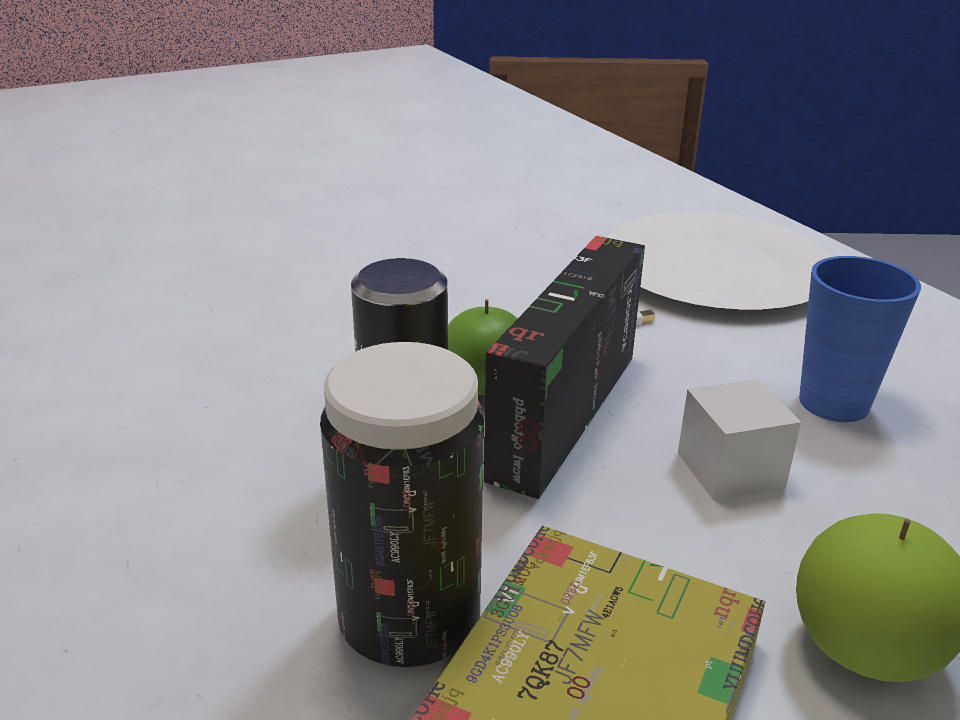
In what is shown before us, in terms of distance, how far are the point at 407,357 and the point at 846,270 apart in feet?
1.177

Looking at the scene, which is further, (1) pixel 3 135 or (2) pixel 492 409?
(1) pixel 3 135

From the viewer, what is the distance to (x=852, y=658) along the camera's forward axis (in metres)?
0.424

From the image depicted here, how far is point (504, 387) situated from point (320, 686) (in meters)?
0.187

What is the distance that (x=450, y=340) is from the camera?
0.630m

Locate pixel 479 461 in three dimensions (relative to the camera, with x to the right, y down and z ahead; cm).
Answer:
(0.0, 4.5, 41.1)

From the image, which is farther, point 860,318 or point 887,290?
point 887,290

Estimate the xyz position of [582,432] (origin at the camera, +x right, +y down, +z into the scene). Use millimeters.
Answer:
(67, 48, 615)

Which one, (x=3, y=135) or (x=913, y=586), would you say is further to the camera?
(x=3, y=135)

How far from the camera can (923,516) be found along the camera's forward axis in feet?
1.805

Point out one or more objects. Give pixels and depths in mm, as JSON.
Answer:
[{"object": "plate", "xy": [723, 259], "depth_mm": 844}, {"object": "cup", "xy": [852, 333], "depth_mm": 591}]

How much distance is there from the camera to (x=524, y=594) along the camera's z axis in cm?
45.2

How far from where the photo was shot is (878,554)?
1.378 ft

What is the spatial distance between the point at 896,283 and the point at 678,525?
23.0cm

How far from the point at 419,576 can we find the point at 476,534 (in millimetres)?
34

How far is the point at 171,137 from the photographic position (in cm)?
113.2

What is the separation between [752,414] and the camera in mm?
552

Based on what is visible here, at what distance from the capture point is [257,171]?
103.5 centimetres
